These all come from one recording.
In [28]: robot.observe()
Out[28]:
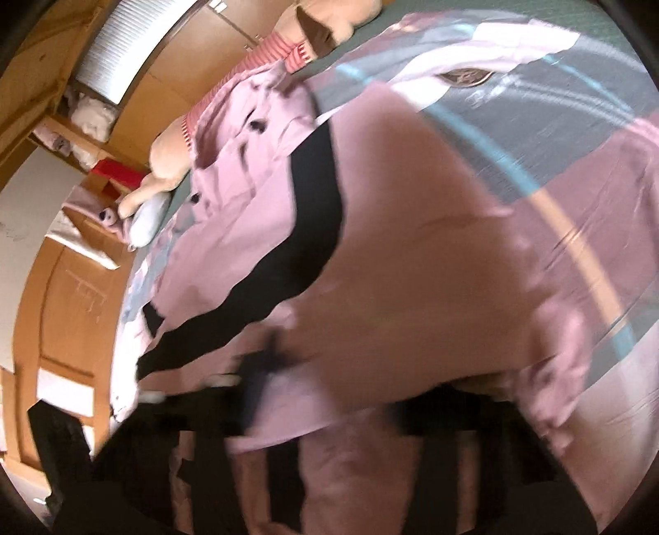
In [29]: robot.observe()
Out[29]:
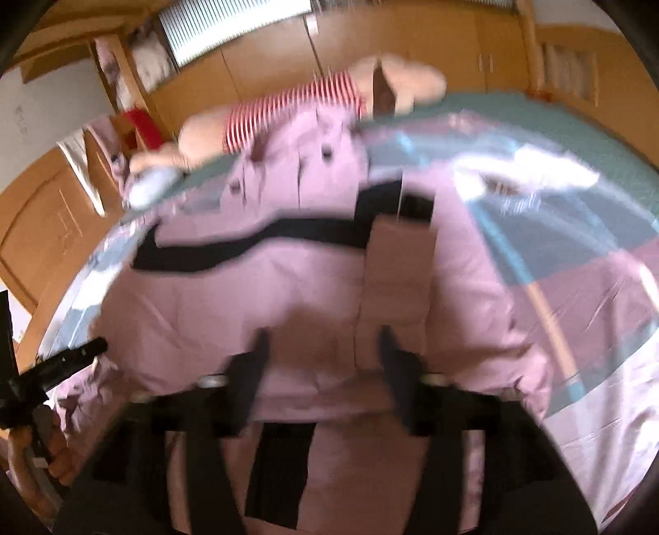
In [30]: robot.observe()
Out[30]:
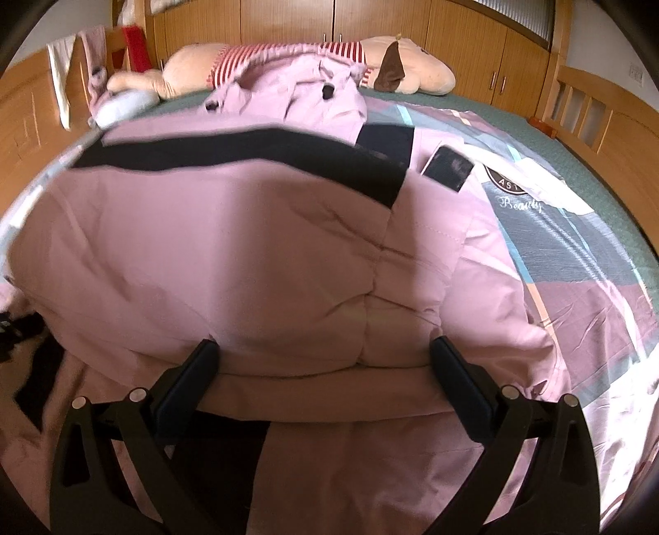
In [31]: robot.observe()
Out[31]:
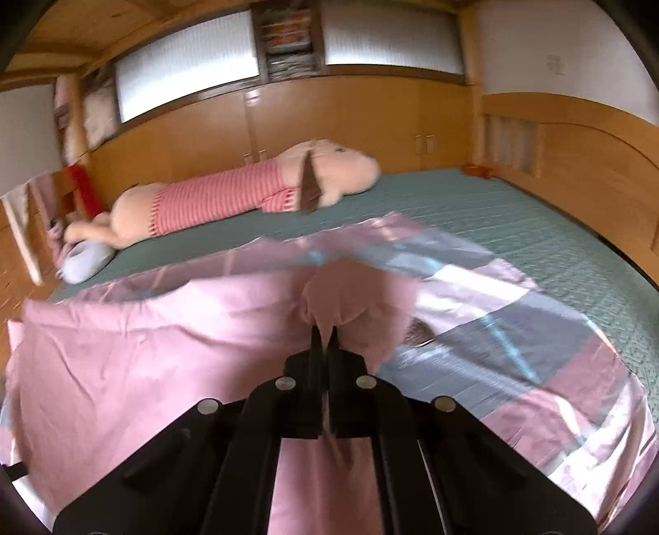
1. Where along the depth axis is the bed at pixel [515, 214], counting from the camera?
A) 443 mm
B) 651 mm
B
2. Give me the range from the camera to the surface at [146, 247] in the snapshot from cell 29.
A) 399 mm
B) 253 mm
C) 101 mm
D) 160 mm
B
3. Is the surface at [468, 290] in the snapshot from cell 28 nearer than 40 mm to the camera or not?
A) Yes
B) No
B
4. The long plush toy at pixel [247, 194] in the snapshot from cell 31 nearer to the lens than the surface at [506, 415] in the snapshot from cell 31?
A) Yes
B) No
B
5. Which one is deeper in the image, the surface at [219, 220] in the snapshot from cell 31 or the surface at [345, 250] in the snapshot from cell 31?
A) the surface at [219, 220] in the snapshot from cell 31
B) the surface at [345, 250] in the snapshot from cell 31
A
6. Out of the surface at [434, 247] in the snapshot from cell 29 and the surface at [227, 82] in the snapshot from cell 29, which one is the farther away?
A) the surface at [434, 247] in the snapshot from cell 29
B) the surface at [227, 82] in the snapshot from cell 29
B
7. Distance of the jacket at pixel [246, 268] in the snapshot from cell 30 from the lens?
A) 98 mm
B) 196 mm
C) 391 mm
A
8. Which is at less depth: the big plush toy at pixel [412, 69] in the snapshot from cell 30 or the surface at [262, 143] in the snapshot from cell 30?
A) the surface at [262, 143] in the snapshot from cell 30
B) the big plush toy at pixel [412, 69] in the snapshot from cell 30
A
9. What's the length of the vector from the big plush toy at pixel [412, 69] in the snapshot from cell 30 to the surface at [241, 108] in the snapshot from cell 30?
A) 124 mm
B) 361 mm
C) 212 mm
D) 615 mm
D
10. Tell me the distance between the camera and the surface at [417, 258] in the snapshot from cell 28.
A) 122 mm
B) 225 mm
A
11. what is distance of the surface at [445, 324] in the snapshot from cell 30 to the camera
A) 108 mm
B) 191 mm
A
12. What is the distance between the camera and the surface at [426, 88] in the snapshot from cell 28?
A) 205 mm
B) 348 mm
A
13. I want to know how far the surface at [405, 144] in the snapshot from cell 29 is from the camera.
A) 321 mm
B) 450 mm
B
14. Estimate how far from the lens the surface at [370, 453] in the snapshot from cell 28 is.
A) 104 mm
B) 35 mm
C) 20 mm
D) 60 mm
A
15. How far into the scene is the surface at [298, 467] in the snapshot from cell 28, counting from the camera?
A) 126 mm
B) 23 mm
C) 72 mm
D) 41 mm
A
